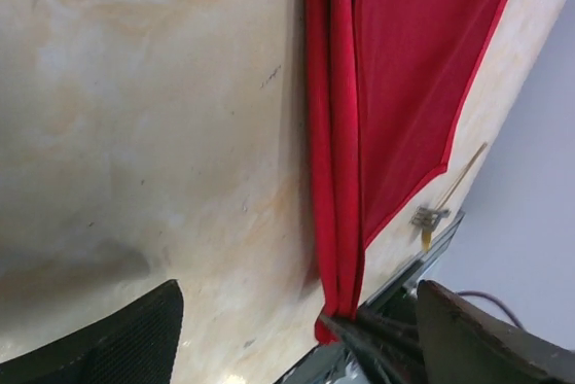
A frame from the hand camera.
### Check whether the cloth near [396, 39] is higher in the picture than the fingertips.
Yes

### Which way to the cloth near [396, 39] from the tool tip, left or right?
Right

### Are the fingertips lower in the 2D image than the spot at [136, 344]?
No

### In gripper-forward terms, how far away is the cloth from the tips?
About 12.2 cm

